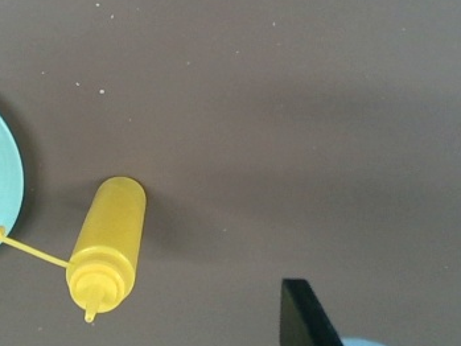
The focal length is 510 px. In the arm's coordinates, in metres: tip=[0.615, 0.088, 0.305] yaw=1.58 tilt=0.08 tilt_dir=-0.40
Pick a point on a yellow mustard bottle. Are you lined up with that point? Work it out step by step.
Yellow mustard bottle: pixel (103, 260)
Going straight down, the gripper lands at: (165, 104)
Offset right in the image ≈ -0.039 m
Offset up in the image ≈ -0.082 m
Image right, in the arm's axes = (cos(yaw), sin(yaw)) = (cos(1.58), sin(1.58)) = (-0.009, 1.000)
Image up, in the arm's axes = (-sin(yaw), cos(yaw)) = (-1.000, -0.009)
Move = offset right * image right + offset up * image up = -0.039 * (-0.009, 1.000) + (-0.082) * (-1.000, -0.009) = (0.082, -0.038) m
Target = tip + move = (0.615, 0.088) + (0.082, -0.038) = (0.697, 0.050) m
Distance to move = sqrt(0.082^2 + (-0.038)^2) = 0.090 m
Lined up (within 0.02 m)? 0.090 >= 0.02, so no
